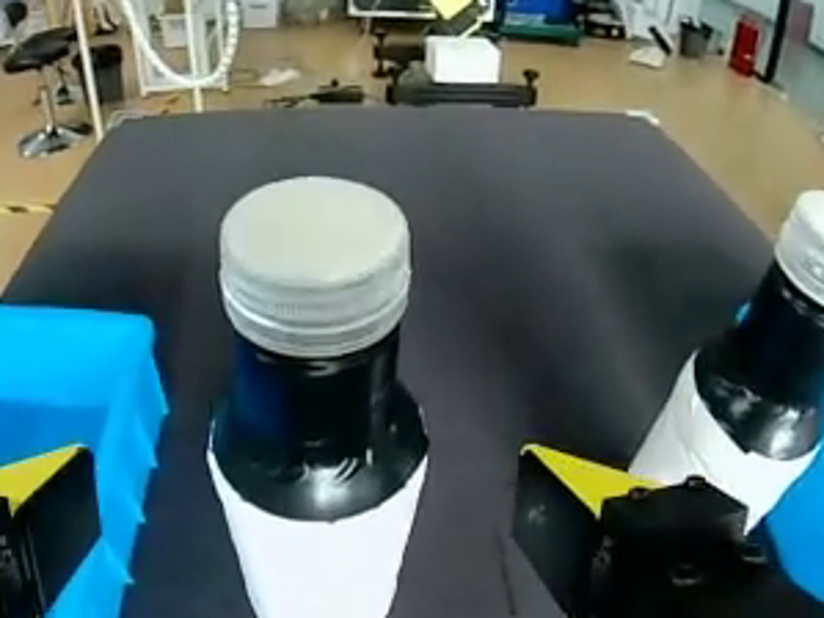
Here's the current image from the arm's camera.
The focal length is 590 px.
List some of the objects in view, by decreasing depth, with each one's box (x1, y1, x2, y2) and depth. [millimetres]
- white storage box: [427, 36, 502, 86]; 2396 mm
- black stool: [3, 28, 88, 157]; 2228 mm

